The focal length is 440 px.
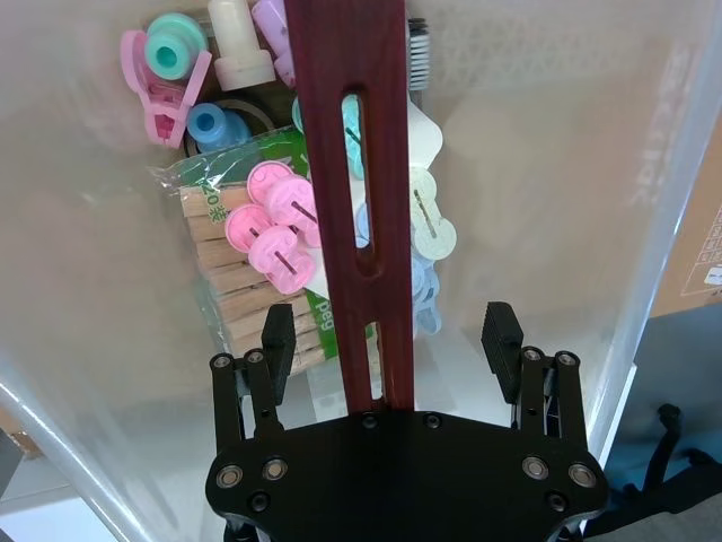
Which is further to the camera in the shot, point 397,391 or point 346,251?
point 397,391

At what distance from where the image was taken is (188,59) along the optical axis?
0.611ft

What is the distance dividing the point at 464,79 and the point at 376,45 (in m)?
0.20

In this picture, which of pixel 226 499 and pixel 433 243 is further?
pixel 433 243

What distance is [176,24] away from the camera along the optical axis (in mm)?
186

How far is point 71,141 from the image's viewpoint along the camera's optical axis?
209 millimetres

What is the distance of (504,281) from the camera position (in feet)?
1.11

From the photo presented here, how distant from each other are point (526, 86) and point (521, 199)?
2.89 inches

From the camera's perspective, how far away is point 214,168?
21.5 cm

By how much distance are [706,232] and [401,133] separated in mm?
388

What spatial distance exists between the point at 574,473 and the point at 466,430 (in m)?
0.03

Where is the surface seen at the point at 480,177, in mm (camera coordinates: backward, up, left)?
(-285, 60, -78)

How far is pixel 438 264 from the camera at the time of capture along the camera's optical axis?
315 millimetres

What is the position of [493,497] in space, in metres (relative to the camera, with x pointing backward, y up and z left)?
(-0.102, -0.053, -0.031)

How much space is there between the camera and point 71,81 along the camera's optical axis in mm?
196

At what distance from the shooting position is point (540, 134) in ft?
0.92

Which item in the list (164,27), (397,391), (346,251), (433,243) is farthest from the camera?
(433,243)
